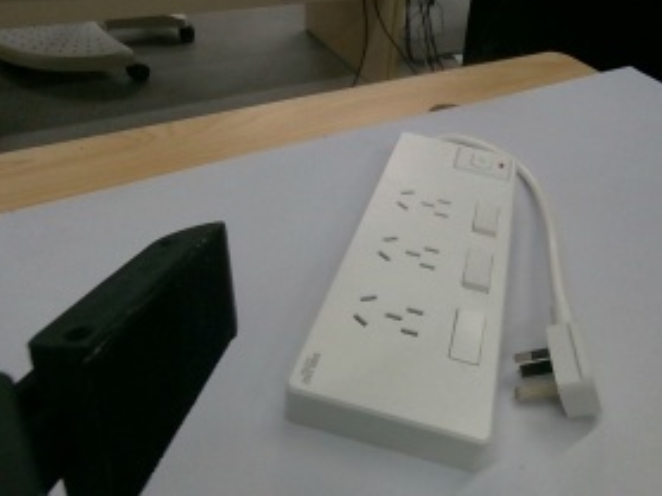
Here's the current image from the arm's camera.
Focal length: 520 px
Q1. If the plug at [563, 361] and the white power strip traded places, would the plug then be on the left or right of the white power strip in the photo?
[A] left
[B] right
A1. A

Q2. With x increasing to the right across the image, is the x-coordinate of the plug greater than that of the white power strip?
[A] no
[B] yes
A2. B

